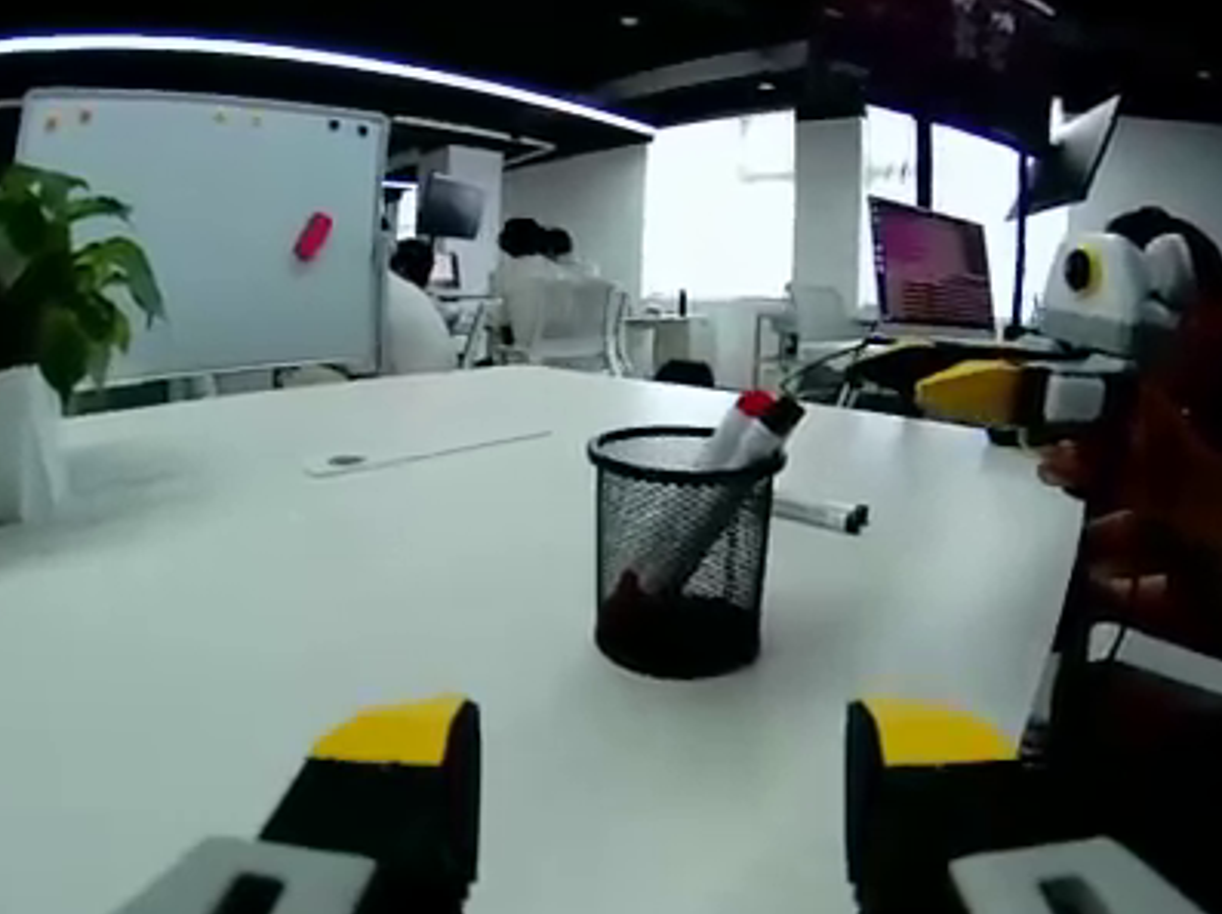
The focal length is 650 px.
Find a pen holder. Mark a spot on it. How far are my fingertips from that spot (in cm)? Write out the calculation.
Where the fingertips would meet: pixel (634, 675), depth ≈ 12.4 cm
Pen holder: pixel (681, 530), depth ≈ 26.1 cm
Forward = object depth - fingertip depth = 26.1 - 12.4 = 13.7 cm
Right of the fingertips ≈ 1.7 cm
Down from the fingertips ≈ -0.8 cm
Distance = √(forward² + right² + down²) = √(13.7² + 1.7² + (-0.8)²) = 13.8 cm
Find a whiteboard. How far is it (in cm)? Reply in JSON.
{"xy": [223, 176], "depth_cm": 108.2}
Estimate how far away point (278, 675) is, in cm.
25.0
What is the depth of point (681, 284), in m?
5.855
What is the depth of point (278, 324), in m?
1.265
